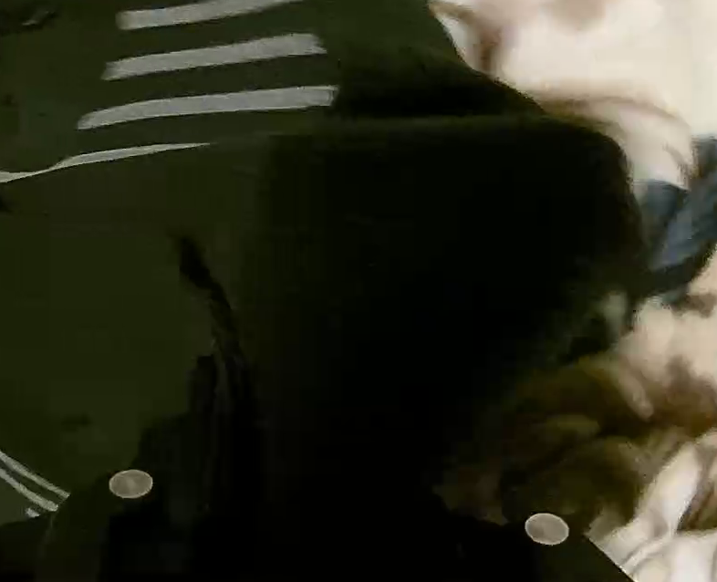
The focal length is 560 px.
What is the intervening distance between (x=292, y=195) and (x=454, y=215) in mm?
49

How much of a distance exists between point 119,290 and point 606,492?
21.1 centimetres

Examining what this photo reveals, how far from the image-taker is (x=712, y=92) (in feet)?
0.451

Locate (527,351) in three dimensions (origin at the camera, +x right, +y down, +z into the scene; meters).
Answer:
(0.049, 0.018, 0.157)

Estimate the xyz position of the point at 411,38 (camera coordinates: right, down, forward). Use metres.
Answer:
(0.020, -0.082, 0.172)

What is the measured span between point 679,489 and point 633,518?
1.8 cm

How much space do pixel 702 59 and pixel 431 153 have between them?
94mm

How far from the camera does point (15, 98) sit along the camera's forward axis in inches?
9.69

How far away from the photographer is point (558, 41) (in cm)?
15.7

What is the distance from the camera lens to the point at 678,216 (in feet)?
0.500

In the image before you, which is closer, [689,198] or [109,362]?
[689,198]

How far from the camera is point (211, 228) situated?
0.202 m

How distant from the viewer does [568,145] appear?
150mm

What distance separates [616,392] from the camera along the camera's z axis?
170mm

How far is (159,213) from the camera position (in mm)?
215

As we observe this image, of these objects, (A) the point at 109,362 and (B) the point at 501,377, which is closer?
(B) the point at 501,377

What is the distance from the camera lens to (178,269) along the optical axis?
0.707 ft

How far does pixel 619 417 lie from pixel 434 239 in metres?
0.090

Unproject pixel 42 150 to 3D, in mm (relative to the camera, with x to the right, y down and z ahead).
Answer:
(-159, -70, 244)

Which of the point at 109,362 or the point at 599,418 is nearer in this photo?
the point at 599,418

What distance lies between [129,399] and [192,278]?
0.070m
